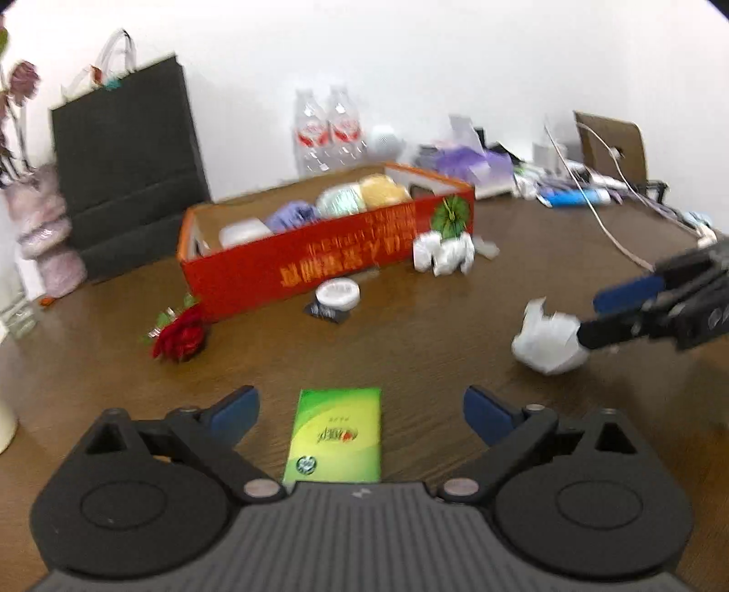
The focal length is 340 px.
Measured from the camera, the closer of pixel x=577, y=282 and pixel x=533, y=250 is pixel x=577, y=282.
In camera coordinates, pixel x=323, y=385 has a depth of 23.3cm.
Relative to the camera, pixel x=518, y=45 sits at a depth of 63.6cm.
